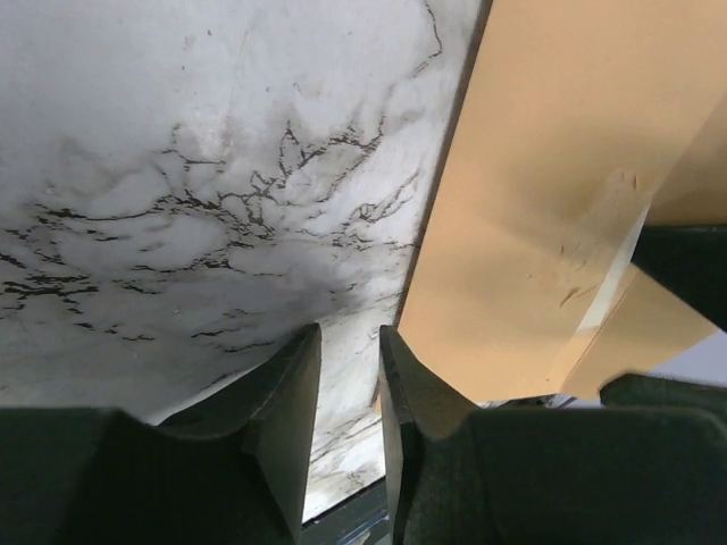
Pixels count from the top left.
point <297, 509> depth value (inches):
4.2
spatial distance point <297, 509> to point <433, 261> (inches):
3.8
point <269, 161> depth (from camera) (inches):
4.0
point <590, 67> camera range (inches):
5.2
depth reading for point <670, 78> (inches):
5.5
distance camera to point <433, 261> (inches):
6.6
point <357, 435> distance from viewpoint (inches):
9.3
